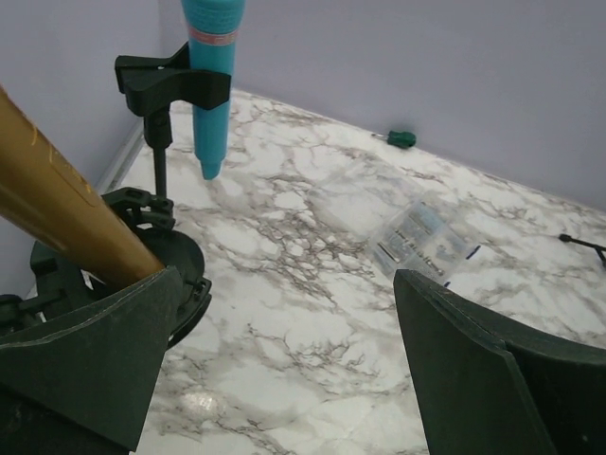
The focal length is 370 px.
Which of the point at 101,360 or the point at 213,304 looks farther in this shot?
the point at 213,304

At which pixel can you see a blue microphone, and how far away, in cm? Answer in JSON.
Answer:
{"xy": [211, 128], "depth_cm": 33.1}

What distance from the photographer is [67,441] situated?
0.259 ft

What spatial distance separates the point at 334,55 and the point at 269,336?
525mm

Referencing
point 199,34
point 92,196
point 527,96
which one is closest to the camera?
point 92,196

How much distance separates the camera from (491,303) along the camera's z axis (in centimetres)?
65.5

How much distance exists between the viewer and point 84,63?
1.561ft

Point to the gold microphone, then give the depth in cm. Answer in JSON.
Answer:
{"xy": [58, 224], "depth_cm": 15.7}

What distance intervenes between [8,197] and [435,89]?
0.743 metres

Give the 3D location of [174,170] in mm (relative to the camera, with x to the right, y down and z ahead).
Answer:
(-218, -103, 616)

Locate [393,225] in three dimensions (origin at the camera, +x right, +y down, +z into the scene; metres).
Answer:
(0.161, -0.013, 0.681)

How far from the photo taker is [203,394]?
0.448 m

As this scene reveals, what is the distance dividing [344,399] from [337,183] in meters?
0.379

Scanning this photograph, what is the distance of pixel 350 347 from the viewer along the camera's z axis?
535 millimetres

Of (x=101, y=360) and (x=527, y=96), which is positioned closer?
(x=101, y=360)

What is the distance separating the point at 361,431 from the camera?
0.476 metres

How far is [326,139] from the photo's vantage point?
30.04 inches

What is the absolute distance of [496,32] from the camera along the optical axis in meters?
0.626

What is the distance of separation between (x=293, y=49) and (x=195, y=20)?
1.626ft
